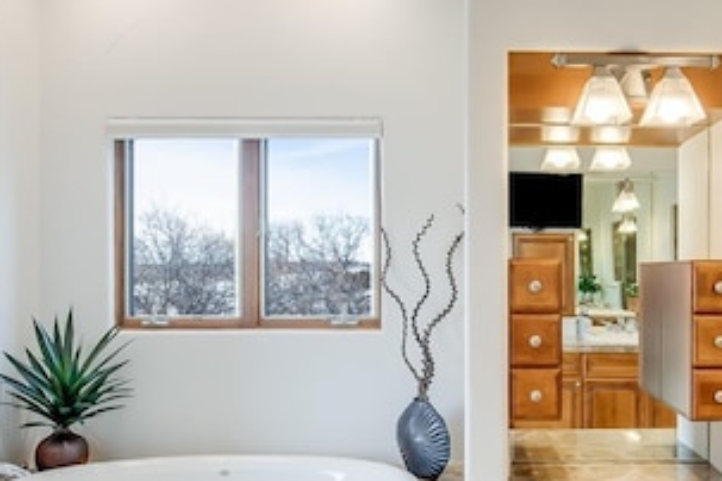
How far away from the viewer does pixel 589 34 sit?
196 centimetres

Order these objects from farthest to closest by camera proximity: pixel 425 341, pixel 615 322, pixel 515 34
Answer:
pixel 425 341
pixel 615 322
pixel 515 34

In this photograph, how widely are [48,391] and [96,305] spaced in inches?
17.9

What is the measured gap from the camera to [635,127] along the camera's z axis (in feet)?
7.41

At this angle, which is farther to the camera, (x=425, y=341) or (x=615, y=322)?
(x=425, y=341)

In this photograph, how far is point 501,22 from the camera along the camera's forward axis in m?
1.98

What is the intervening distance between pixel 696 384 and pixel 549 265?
52 cm

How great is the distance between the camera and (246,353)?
3.54 metres

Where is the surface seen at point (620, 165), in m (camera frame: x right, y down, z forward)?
(0.86, -0.25, 2.38)

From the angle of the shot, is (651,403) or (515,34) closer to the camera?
(515,34)

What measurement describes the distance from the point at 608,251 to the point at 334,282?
5.10 feet

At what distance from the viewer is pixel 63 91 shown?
3743 mm

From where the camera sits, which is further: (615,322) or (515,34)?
(615,322)

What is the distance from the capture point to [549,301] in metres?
1.97

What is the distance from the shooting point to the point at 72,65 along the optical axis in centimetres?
374

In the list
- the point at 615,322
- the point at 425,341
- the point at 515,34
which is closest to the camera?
the point at 515,34

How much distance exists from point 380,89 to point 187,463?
72.1 inches

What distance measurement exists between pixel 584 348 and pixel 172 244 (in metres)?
2.11

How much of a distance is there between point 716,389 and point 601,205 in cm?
72

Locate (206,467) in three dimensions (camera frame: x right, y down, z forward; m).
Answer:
(-0.63, 0.97, 3.32)

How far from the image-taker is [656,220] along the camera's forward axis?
7.74 feet

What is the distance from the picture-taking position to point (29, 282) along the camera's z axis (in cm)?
370

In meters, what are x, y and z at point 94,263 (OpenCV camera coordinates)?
(-1.18, 0.11, 3.71)
